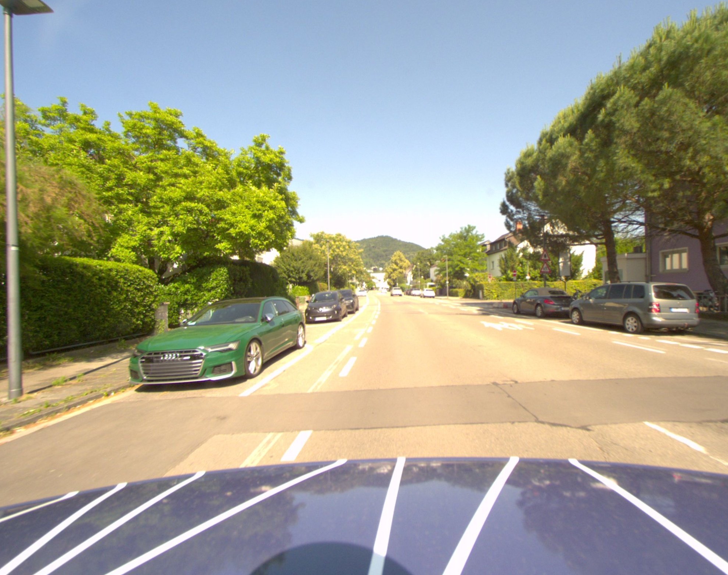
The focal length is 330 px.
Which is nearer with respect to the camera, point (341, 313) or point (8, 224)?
point (8, 224)

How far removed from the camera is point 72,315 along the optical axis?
28.2 ft

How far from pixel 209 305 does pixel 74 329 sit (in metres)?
6.85

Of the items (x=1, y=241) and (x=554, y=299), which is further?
(x=554, y=299)

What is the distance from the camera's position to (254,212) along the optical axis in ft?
41.6

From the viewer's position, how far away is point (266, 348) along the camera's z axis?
6.79 meters

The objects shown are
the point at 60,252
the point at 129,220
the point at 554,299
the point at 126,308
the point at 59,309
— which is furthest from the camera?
the point at 554,299

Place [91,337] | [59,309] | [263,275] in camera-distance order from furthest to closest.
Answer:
1. [263,275]
2. [91,337]
3. [59,309]

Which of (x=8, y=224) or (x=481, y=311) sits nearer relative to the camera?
(x=8, y=224)

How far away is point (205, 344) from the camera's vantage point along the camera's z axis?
5889 millimetres

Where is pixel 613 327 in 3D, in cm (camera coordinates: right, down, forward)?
(826, 132, 1011)

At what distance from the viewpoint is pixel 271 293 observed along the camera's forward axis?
67.7 feet

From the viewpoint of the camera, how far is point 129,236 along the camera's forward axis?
1440 centimetres

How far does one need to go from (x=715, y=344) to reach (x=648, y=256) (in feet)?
52.4

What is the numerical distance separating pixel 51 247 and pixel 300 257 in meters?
24.9

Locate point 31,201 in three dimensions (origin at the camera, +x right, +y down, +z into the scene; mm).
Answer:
(-5251, -1377, 6046)

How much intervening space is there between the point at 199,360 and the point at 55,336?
5024mm

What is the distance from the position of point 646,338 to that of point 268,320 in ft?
35.5

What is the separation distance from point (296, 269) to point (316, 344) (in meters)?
21.8

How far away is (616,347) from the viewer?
26.4 ft

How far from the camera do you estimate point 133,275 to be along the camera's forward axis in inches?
409

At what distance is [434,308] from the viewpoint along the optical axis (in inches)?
992

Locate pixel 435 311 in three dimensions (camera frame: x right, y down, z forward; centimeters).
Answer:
(494, 164, 2187)
